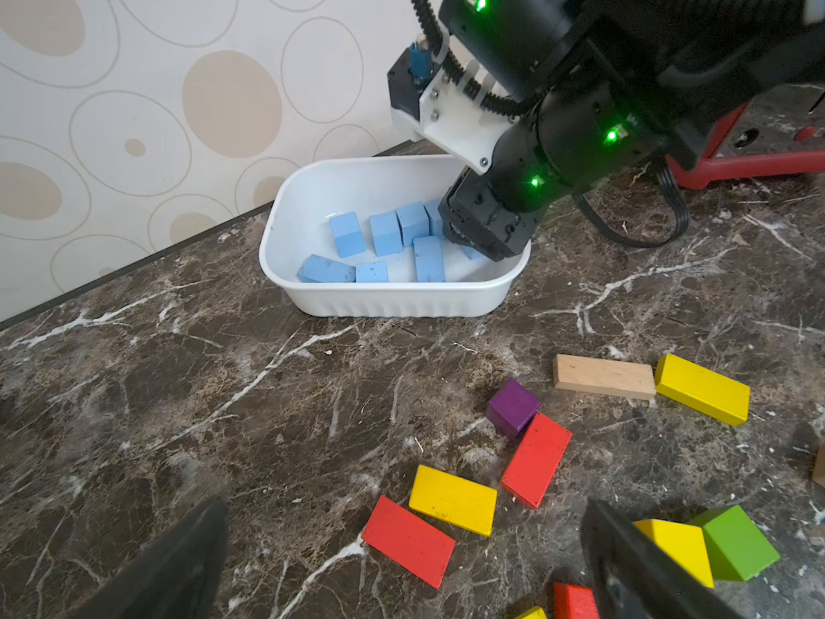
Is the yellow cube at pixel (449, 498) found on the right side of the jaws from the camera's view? Yes
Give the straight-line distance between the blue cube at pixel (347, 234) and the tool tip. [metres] 0.313 metres
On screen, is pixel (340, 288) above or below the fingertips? Above
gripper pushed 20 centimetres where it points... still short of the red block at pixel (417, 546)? No
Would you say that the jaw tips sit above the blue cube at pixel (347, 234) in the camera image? No
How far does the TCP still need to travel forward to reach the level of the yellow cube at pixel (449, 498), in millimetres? 111 millimetres
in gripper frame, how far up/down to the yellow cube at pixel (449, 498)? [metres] 0.138 metres down
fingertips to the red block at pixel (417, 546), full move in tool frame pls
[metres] 0.008 metres right / 0.154 metres down / 0.087 metres forward
